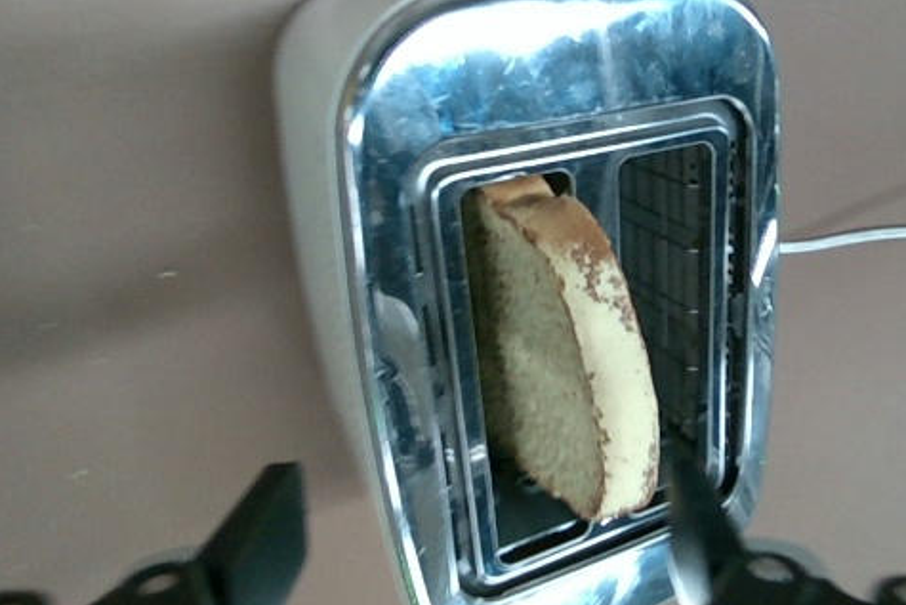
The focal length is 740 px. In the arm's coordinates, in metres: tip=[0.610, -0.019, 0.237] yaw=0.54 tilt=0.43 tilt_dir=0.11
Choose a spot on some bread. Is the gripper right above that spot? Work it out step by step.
Bread: pixel (559, 348)
Where the gripper would land: (415, 362)
Gap right in the picture: about 0.031 m
Gap up in the picture: about 0.014 m
Picture right, in the arm's axes = (cos(yaw), sin(yaw)) = (cos(0.54), sin(0.54)) = (0.858, 0.514)
Picture up, in the arm's axes = (-sin(yaw), cos(yaw)) = (-0.514, 0.858)
Move = gap right * picture right + gap up * picture up = 0.031 * (0.858, 0.514) + 0.014 * (-0.514, 0.858) = (0.019, 0.028) m
Goal = tip + move = (0.610, -0.019) + (0.019, 0.028) = (0.629, 0.009) m
Distance to move = sqrt(0.019^2 + 0.028^2) = 0.034 m
Lined up (within 0.02 m)? 0.034 >= 0.02, so no
